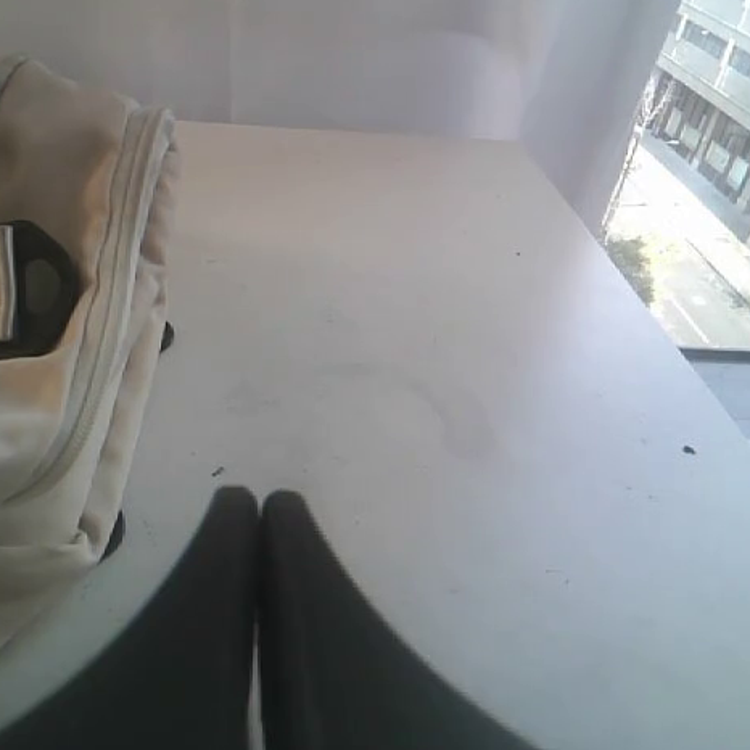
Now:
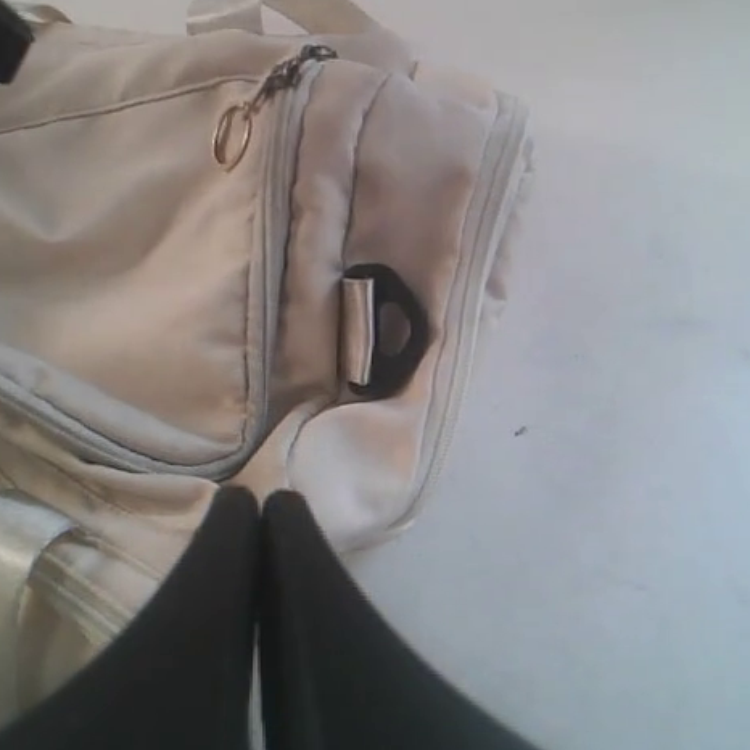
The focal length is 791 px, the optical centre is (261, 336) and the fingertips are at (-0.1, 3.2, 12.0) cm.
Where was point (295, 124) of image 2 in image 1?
out of view
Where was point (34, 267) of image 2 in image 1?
out of view
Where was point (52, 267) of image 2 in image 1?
out of view
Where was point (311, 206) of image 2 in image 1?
out of view
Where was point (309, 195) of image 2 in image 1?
out of view
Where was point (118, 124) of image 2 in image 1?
out of view
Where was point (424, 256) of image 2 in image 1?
[71, 217]
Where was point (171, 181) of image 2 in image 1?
out of view
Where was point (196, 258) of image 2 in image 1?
out of view
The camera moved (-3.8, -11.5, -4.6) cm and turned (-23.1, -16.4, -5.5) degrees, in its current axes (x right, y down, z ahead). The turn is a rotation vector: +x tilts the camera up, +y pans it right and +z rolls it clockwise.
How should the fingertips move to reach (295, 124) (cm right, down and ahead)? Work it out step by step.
Match in image 1: out of view, so can't triangulate
Depth ≈ 27.5 cm
Right of the camera = (x - centre x) · depth / focal length = (295 - 261) · 27.5 / 791 = 1.2 cm
Down from the camera = (y - centre y) · depth / focal length = (124 - 336) · 27.5 / 791 = -7.4 cm
From the fingertips = (right, down, depth) - fingertips = (1.2, -7.4, 27.5) - (-0.1, 3.2, 12.0) = (1.3, -10.6, 15.5) cm
Between the fingers? no
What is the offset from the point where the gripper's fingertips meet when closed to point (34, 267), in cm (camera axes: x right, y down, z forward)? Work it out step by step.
Match in image 1: out of view, so can't triangulate
Depth ≈ 33.1 cm
Right of the camera = (x - centre x) · depth / focal length = (34 - 261) · 33.1 / 791 = -9.5 cm
Down from the camera = (y - centre y) · depth / focal length = (267 - 336) · 33.1 / 791 = -2.9 cm
From the fingertips = (right, down, depth) - fingertips = (-9.5, -2.9, 33.1) - (-0.1, 3.2, 12.0) = (-9.4, -6.1, 21.1) cm
Between the fingers? no
